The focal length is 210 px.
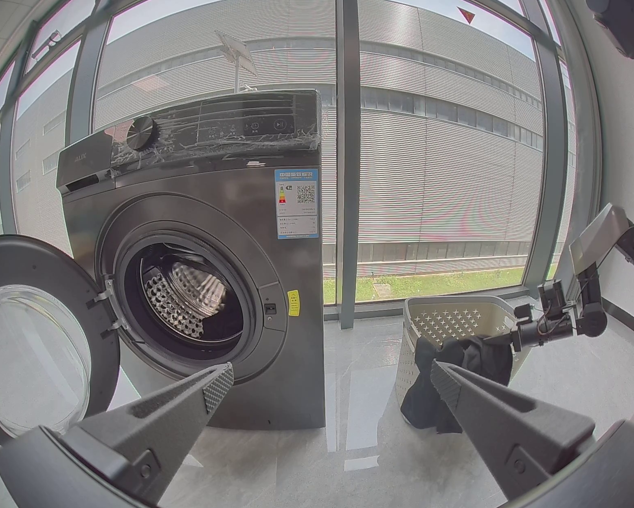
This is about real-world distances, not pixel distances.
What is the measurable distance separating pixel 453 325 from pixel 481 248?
2.571 ft

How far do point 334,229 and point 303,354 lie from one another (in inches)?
25.99

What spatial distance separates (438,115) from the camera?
839 millimetres

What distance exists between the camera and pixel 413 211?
3.280 ft

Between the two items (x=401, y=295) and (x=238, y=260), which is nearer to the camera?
(x=238, y=260)

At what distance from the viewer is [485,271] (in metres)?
1.169

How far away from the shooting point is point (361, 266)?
1.092 metres

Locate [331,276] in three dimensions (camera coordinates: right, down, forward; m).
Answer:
(0.073, 0.117, 1.084)

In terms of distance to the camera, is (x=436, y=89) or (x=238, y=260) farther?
(x=436, y=89)

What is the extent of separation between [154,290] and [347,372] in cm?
72.0

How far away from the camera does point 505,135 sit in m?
0.871

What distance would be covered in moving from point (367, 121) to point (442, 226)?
66.7 cm

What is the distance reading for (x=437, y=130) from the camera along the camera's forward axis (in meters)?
0.865

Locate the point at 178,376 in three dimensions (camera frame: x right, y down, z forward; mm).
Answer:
(-354, 305, 434)

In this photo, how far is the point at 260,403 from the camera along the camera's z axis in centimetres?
46.9

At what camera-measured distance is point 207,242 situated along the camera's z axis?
1.129 feet

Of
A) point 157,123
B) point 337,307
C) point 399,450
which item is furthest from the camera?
point 337,307

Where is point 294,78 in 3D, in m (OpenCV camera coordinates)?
(-0.108, -0.771, 0.770)

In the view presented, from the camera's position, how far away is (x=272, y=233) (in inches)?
13.29

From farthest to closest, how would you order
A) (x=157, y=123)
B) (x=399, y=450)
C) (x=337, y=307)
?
(x=337, y=307), (x=399, y=450), (x=157, y=123)

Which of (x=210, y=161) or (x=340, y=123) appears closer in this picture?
(x=210, y=161)

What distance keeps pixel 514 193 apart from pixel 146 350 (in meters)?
1.881

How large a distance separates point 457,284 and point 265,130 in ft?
4.510
